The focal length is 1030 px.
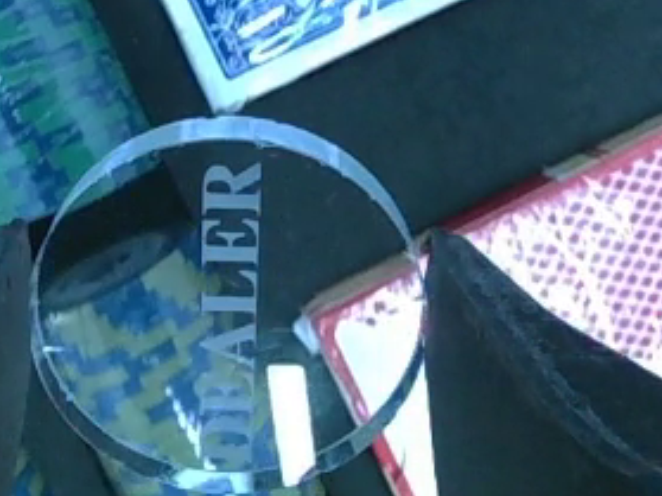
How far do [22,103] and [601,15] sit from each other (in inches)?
4.66

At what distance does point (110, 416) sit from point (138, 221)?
0.086ft

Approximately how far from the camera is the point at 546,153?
0.711ft

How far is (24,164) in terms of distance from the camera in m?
0.183

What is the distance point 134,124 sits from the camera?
193 mm

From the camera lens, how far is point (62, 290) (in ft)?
0.447

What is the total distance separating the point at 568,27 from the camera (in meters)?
0.212

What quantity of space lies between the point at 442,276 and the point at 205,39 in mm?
84

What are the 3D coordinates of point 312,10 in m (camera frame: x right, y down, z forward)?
(-0.004, -0.046, 0.196)

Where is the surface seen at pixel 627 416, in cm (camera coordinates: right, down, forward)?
(2.4, 1.3, 8.7)

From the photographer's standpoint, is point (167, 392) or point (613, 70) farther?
point (613, 70)

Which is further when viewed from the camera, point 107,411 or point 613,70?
point 613,70

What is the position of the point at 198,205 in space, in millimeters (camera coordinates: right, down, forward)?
(-18, -6, 138)

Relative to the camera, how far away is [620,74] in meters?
0.217

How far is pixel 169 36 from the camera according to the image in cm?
19.6

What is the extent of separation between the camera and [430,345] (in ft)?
0.464

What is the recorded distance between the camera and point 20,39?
0.588 ft

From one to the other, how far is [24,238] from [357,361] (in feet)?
0.163

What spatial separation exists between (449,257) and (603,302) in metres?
0.097

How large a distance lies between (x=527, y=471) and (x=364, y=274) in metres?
0.053
